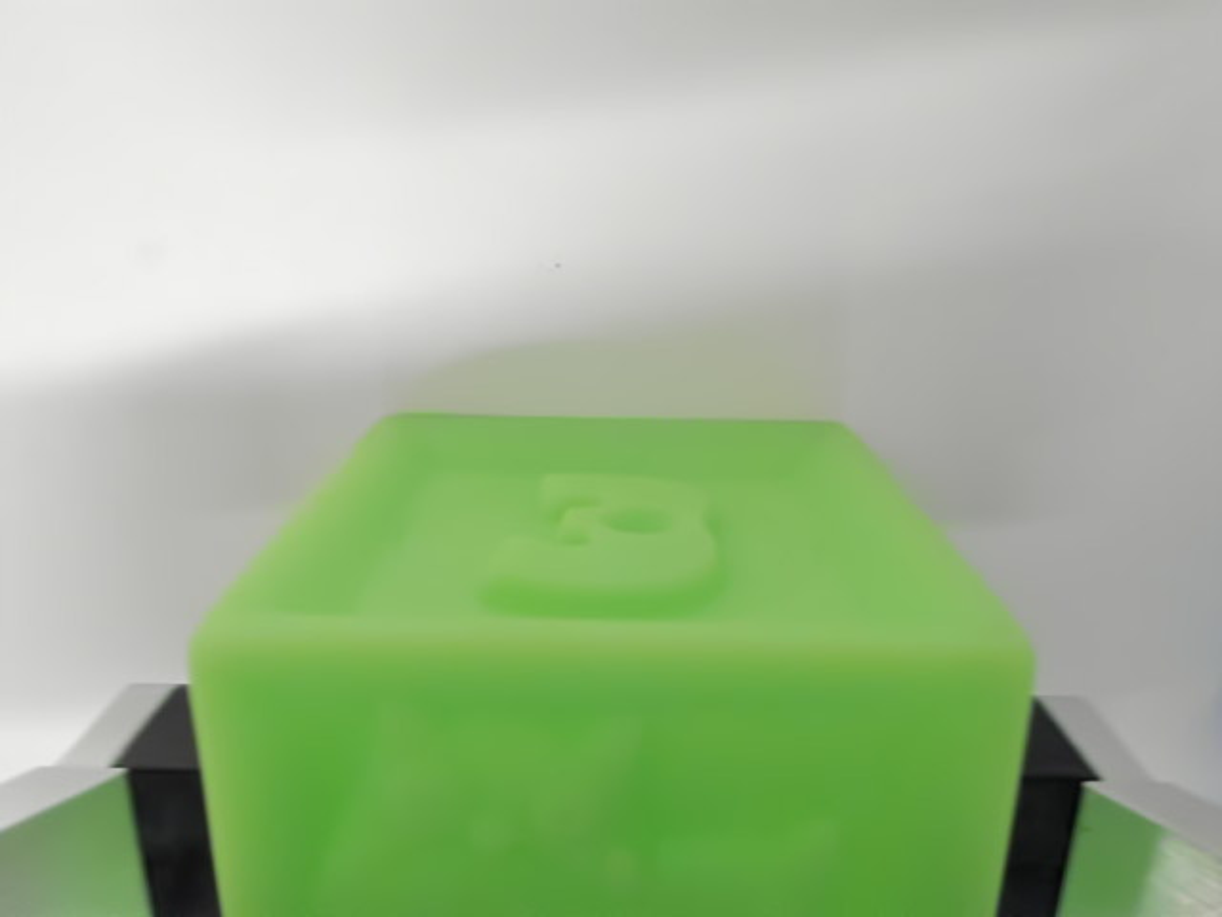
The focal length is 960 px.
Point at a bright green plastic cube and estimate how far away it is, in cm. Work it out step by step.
Pixel: (558, 667)
Opposite edges: (193, 665), (1030, 665)
Span in the image = 1030 − 193 = 837 px
True span ≈ 5.8 cm
Distance = focal length × true span / span in the image = 960 × 5.8 / 837 = 6.7 cm
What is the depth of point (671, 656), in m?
0.067
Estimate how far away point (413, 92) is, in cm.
10.2
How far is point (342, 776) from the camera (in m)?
0.069
